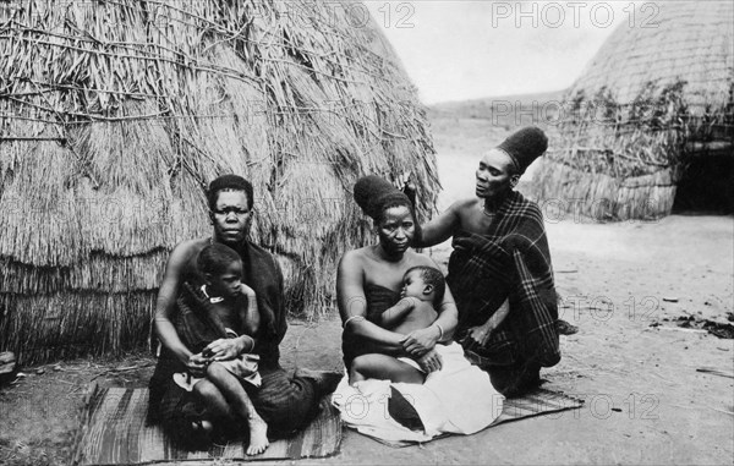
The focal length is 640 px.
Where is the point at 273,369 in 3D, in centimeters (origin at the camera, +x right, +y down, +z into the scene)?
(-43, 63, 292)

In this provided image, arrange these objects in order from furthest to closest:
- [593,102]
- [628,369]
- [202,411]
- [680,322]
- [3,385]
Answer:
[593,102] > [680,322] > [628,369] > [3,385] > [202,411]

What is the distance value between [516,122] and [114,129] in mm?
19134

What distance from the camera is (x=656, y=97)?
893cm

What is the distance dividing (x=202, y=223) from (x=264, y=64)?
1.27 metres

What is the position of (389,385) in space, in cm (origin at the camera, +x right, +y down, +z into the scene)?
(10, 68, 284)

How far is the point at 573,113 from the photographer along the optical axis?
10.2 metres

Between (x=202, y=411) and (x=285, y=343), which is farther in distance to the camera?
(x=285, y=343)

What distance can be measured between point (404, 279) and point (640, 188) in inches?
274

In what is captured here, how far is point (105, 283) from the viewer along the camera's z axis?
11.9ft

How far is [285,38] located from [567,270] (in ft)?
12.5

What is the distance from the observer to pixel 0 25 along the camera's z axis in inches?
146

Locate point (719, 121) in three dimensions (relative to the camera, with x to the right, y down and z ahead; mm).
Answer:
(4712, -1486, 8484)

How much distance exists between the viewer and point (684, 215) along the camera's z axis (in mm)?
8969

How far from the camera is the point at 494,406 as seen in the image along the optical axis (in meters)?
2.97

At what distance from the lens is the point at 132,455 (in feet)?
8.45

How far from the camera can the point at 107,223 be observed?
11.8ft

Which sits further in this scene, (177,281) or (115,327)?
(115,327)

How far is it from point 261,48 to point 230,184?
1.92 meters

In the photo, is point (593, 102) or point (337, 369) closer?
point (337, 369)

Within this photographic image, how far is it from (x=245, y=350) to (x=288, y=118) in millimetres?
2049

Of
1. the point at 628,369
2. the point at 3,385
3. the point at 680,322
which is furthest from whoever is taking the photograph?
the point at 680,322

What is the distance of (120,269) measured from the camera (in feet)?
11.9
